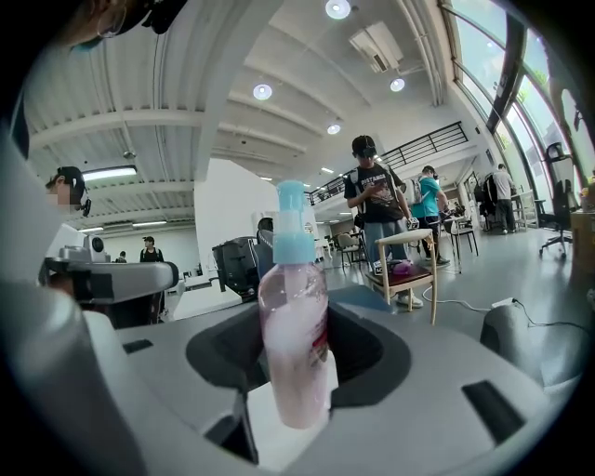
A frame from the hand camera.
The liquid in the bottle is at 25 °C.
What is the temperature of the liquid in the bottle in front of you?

The liquid in the bottle is at 25 °C.

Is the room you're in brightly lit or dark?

Brightly lit.

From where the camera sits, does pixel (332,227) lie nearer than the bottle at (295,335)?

No.

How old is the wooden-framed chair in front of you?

Can't tell from the photo.

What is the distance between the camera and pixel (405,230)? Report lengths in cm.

About 92 cm.

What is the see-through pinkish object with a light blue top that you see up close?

A pump or spray bottle.

